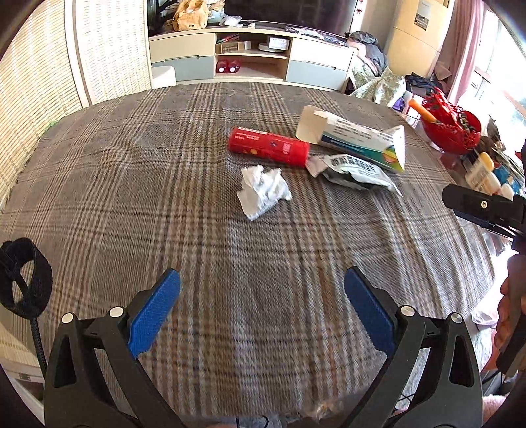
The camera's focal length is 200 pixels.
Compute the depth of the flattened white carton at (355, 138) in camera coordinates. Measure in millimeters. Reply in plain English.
Measured from the camera, the flattened white carton at (355, 138) is 227 mm away.

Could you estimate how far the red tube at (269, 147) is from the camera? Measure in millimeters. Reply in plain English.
The camera is separated from the red tube at (269, 147) by 219 mm.

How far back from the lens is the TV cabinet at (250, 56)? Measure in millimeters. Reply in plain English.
The distance between the lens and the TV cabinet at (250, 56) is 1184 mm.

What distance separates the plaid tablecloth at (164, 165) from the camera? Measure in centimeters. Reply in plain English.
The z-distance from the camera to the plaid tablecloth at (164, 165) is 21.5 cm.

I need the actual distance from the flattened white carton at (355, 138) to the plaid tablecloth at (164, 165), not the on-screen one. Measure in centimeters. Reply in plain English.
The real-world distance between the flattened white carton at (355, 138) and the plaid tablecloth at (164, 165) is approximately 23.7 cm.

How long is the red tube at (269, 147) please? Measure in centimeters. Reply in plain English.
Tip to tip, the red tube at (269, 147) measures about 9.3 cm.

